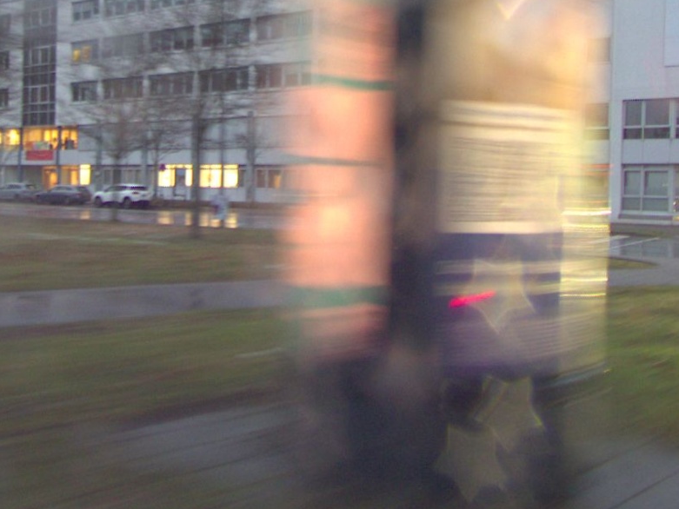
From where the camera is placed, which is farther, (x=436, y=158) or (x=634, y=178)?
(x=634, y=178)

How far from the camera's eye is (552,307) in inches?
407

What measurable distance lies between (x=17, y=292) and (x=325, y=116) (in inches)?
249

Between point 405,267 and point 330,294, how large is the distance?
1.59 ft

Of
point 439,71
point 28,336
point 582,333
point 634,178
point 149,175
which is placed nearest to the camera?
point 439,71

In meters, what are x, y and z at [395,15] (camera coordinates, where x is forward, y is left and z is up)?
(4.11, -0.25, 1.07)

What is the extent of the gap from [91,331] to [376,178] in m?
4.06

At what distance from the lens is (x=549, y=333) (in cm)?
816

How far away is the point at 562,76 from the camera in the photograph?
5407 cm

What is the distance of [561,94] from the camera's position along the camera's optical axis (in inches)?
2133

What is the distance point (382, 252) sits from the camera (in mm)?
4210

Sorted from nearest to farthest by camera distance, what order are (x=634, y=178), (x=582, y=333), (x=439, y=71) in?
(x=439, y=71) → (x=582, y=333) → (x=634, y=178)

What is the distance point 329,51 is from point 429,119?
2.08ft

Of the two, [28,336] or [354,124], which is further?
[28,336]

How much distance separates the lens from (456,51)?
4003 mm

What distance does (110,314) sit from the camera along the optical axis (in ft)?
27.0

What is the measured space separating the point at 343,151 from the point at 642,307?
693 cm

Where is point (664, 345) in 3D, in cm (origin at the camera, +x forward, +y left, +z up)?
(810, -266, -71)

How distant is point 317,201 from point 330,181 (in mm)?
143

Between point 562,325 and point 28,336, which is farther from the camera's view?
point 562,325

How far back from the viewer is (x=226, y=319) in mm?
8286

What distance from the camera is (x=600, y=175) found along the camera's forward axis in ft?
192

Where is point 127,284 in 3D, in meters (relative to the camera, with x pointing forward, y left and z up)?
(10.83, 2.70, -0.38)
